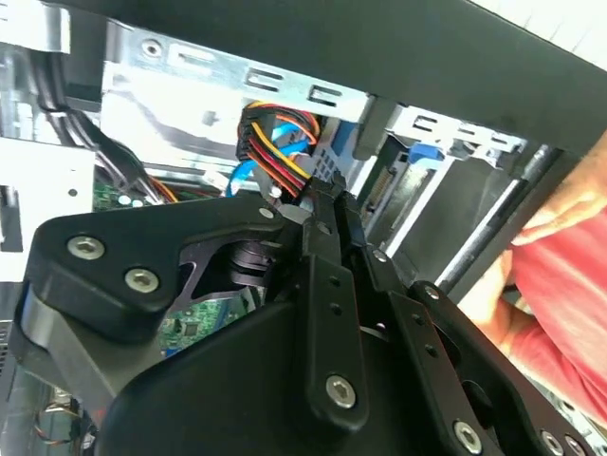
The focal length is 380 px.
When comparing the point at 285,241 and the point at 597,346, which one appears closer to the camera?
the point at 285,241

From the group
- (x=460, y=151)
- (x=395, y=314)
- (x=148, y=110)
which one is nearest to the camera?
(x=395, y=314)

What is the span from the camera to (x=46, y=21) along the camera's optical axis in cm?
9.0

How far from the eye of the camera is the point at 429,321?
0.098m

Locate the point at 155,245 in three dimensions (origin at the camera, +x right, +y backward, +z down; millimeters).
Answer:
(-32, -82, 4)

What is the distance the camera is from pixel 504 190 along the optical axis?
0.201 m

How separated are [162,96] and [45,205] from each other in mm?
172

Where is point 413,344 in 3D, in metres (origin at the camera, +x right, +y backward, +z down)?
(0.025, -0.085, 0.027)

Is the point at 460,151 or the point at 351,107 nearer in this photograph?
the point at 351,107

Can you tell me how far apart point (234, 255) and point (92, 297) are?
0.163 feet

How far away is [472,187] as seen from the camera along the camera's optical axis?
23.4 centimetres

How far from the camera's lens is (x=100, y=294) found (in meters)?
0.066

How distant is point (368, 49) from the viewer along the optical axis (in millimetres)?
118

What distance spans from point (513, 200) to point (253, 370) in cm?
18.4

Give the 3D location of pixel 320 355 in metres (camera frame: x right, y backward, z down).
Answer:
(0.003, -0.070, 0.024)

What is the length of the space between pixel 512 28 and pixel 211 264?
0.423 feet

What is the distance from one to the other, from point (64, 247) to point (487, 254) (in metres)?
0.215

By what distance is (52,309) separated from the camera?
69 mm

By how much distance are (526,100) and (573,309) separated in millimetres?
587

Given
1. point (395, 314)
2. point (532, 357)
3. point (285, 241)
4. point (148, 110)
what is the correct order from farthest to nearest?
point (532, 357)
point (148, 110)
point (285, 241)
point (395, 314)

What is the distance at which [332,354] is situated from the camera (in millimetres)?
72

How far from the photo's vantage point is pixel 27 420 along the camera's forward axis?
31.2cm

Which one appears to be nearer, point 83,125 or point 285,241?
point 285,241
